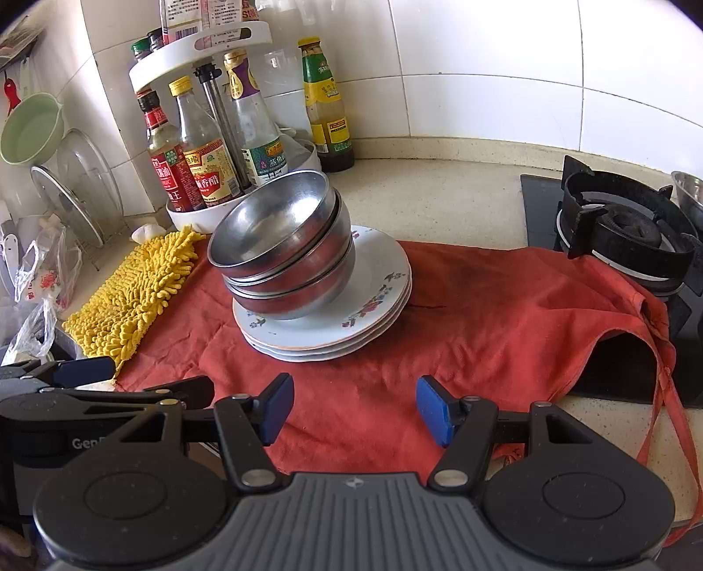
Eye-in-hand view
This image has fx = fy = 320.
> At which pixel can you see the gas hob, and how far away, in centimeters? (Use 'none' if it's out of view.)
(623, 233), 25 cm
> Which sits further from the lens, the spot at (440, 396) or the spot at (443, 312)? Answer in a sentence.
Ranking the spot at (443, 312) and the spot at (440, 396) by depth, the farther comes out as the spot at (443, 312).
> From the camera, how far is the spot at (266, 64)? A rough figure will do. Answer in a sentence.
Measured from the camera, the spot at (266, 64) is 53 cm away.
